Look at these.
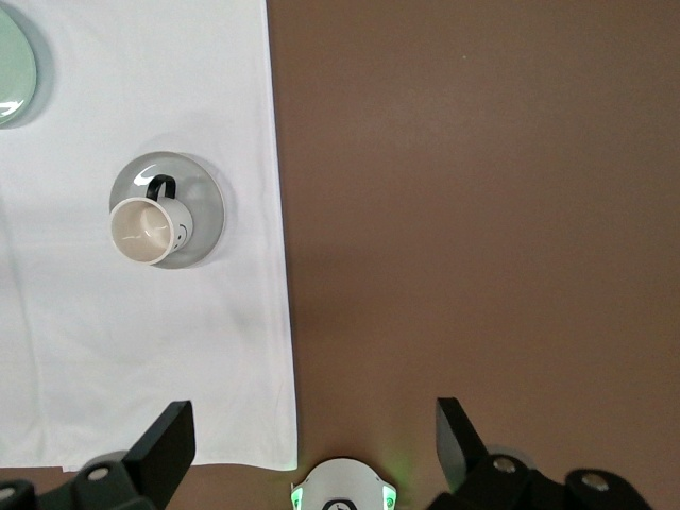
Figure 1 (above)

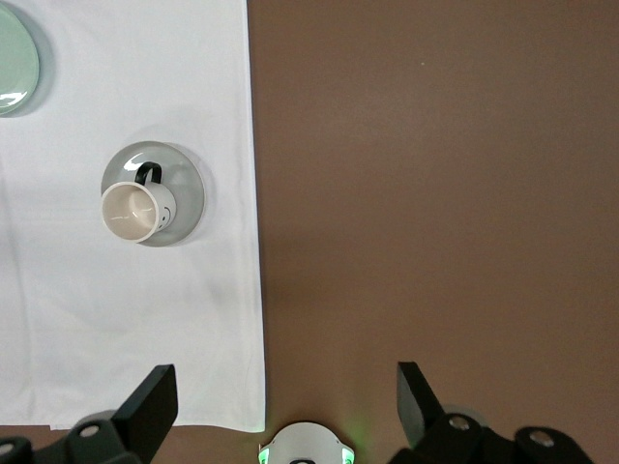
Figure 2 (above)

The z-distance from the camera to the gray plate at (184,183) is 65 centimetres.
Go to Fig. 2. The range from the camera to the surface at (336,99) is 62 centimetres.
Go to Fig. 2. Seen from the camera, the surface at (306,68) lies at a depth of 62 centimetres.
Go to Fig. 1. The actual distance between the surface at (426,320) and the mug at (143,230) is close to 46 centimetres.
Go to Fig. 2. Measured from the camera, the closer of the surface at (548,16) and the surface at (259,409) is the surface at (548,16).
